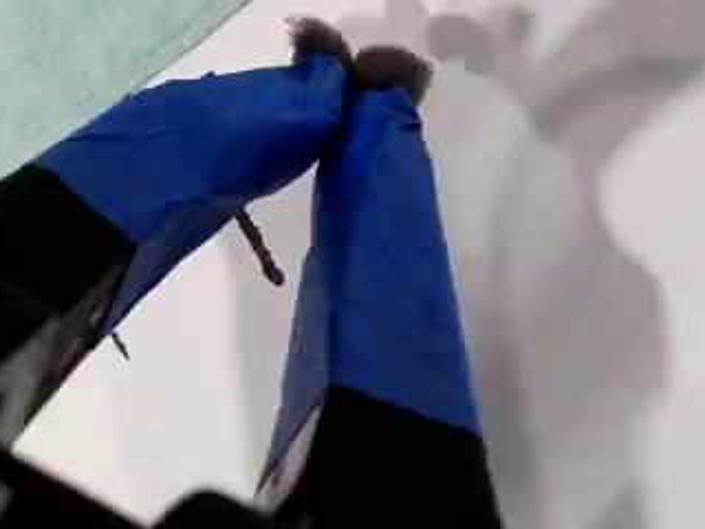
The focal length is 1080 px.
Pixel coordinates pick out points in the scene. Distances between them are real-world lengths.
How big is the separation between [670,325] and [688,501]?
0.095ft

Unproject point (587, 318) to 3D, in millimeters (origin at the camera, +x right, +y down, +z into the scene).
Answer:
(38, 9, 179)

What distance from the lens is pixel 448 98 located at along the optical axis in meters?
0.184

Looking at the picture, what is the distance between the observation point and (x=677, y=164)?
0.544 feet

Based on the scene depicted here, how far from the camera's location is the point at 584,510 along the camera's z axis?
18.7 centimetres

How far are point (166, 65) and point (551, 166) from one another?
91 millimetres

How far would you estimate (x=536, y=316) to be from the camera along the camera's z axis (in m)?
0.184

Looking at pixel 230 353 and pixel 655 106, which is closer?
pixel 655 106

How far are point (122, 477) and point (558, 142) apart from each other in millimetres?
140

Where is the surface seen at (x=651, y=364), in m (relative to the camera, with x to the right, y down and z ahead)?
(0.048, 0.016, 0.175)

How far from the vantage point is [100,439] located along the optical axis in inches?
10.27

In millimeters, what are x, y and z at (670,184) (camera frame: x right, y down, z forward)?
(49, -13, 167)

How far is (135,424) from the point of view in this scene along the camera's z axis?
252 millimetres

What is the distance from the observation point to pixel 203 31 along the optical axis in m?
0.217

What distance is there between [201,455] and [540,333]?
0.301ft

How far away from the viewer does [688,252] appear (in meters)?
0.168

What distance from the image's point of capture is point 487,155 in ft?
0.598

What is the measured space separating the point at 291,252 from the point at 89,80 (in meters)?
0.066

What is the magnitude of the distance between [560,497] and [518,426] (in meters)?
0.013
